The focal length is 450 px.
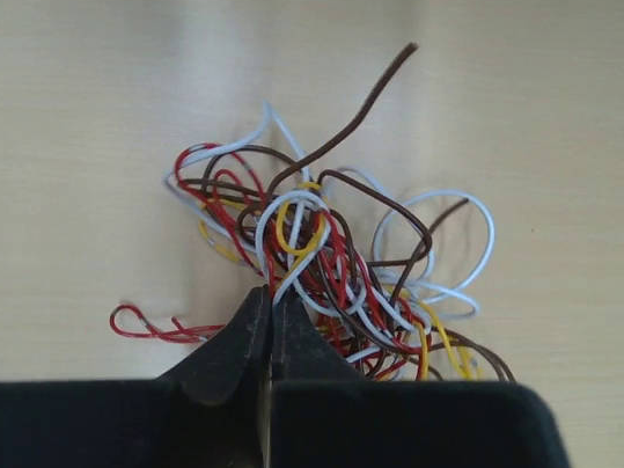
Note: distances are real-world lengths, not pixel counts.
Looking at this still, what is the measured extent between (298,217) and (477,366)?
9.2 cm

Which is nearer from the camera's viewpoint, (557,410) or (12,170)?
(12,170)

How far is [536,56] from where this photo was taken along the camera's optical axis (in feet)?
0.53

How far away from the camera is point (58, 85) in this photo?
0.14m

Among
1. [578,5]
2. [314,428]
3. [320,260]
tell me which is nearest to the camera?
[314,428]

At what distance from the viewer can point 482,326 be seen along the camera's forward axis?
17.0 centimetres

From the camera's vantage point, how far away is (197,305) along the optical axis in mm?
155

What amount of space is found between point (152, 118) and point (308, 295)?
7.6cm

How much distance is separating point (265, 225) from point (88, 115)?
0.07 metres

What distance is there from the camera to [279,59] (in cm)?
14.9

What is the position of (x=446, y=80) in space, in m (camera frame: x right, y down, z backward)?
(0.046, -0.052, -0.157)

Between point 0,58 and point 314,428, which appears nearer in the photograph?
point 314,428

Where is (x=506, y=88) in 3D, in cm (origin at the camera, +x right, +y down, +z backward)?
(6.7, -5.0, -16.1)

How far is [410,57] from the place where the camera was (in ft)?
0.51

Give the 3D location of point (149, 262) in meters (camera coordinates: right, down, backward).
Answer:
(-0.055, 0.010, -0.151)

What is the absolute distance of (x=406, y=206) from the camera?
0.16 metres

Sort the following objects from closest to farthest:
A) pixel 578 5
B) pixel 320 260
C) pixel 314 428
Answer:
pixel 314 428
pixel 320 260
pixel 578 5

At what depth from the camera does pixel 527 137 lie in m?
0.16

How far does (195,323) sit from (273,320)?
0.05 meters

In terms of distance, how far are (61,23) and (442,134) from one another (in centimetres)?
12.9

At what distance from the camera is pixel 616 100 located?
167mm

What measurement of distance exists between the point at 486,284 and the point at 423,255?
29mm
